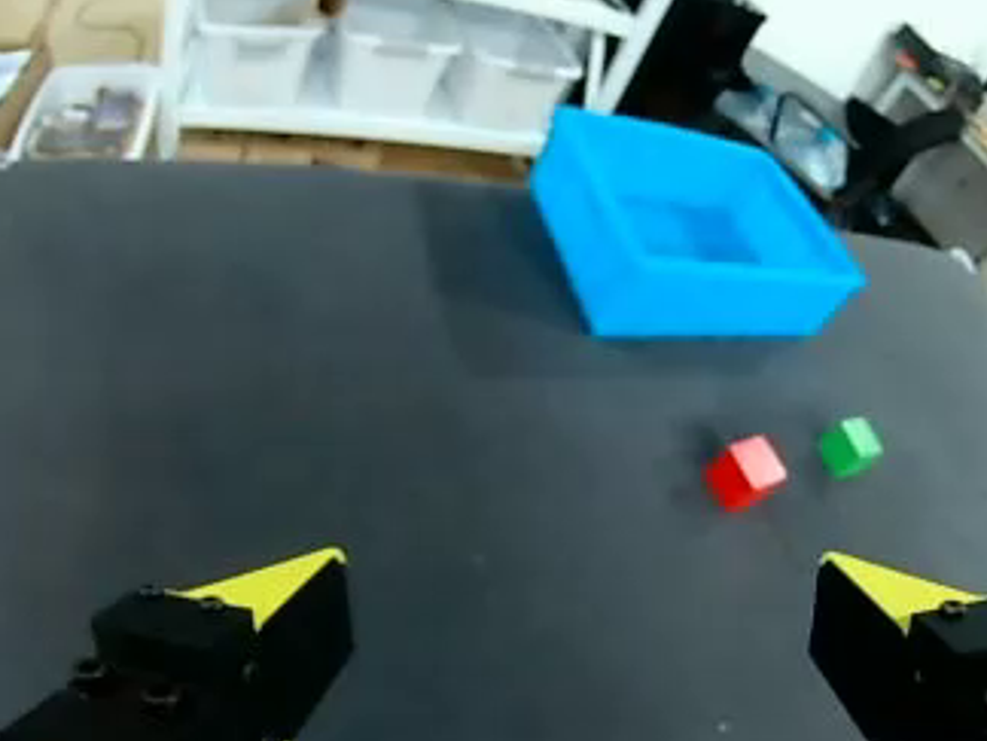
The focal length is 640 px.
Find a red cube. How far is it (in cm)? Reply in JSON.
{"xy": [744, 471], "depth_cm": 34.7}
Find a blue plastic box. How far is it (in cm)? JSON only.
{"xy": [693, 297], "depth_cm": 41.4}
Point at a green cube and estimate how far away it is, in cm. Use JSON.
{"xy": [851, 449], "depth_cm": 40.7}
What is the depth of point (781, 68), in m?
2.169
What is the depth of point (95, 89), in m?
1.139
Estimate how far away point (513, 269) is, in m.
0.425
